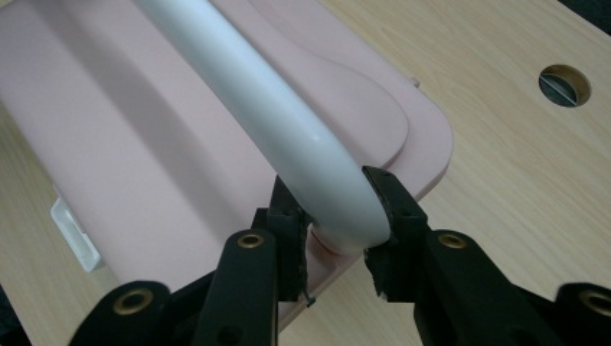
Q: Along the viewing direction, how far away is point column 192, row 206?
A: 126 millimetres.
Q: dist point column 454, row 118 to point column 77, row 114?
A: 298 millimetres.
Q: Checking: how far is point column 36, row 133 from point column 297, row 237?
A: 141 millimetres.
